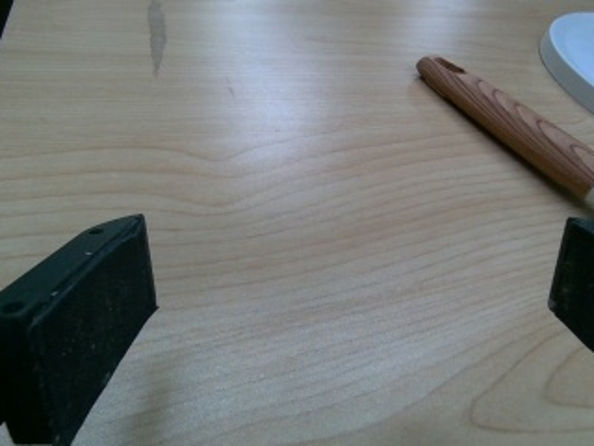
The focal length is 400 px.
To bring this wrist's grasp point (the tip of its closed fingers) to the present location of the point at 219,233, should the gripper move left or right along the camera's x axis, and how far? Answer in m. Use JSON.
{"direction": "left", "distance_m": 0.041}

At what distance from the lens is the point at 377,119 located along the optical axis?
0.20m

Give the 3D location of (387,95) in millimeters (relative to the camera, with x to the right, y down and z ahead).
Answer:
(49, -69, 218)

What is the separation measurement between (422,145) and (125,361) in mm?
154

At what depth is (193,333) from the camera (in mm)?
119

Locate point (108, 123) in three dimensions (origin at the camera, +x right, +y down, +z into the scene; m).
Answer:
(-0.080, -0.042, 0.173)

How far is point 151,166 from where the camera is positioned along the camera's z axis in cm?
16.0

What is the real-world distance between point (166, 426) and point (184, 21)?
0.729 ft

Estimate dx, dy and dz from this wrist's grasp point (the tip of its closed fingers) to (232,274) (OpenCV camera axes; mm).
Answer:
(-35, 15, 23)

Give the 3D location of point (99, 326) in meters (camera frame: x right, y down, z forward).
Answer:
(-0.034, 0.018, 0.069)

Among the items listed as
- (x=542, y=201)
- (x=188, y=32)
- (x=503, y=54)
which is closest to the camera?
(x=542, y=201)

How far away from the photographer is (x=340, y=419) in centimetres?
10.9

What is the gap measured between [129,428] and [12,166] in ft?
0.35

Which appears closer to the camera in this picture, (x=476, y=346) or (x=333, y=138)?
(x=476, y=346)

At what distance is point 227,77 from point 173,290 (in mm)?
125

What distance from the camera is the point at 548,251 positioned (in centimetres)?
15.9

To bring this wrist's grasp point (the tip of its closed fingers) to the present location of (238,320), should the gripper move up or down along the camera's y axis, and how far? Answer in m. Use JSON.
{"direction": "down", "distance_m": 0.028}

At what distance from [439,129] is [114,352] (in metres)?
0.18

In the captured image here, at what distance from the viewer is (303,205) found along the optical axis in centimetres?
15.7

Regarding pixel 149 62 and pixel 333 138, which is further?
pixel 149 62

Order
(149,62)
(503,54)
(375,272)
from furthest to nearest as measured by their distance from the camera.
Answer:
(503,54), (149,62), (375,272)

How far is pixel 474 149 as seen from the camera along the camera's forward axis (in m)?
0.20

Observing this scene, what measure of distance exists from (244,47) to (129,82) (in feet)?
0.23

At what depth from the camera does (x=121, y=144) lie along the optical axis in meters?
0.17

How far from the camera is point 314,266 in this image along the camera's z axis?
0.14 metres

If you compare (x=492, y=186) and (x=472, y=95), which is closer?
(x=492, y=186)

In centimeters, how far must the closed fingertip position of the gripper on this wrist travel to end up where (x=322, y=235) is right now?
3.8
